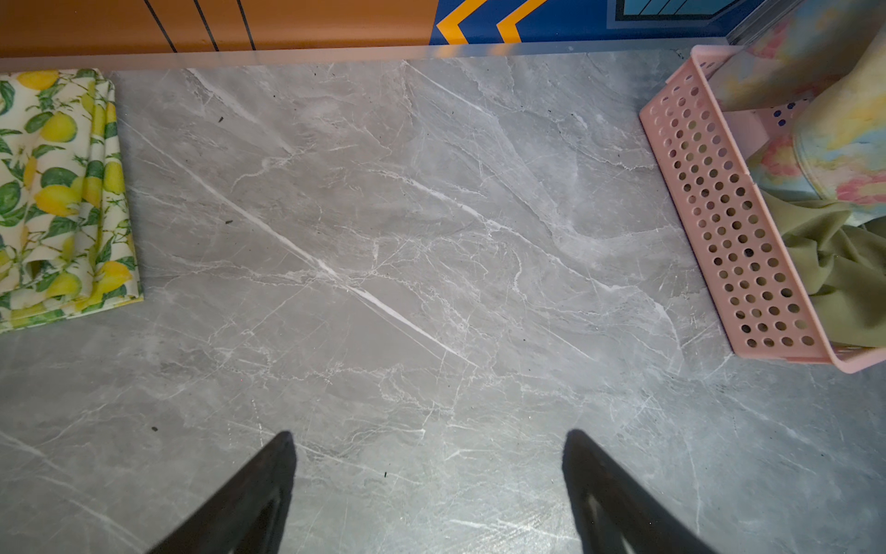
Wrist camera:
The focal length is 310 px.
Do you know how far the fingertips are from the pink basket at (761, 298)? Tell me briefly.
41.3 cm, roughly.
If the gripper moves 7 cm in the direction it points, is it still short of the cloth at (69, 266), or not? (yes/no)
Yes
how far left-right is the cloth at (69, 266) relative to the hand
Tell me briefly.
Approximately 23.9 cm to the left.
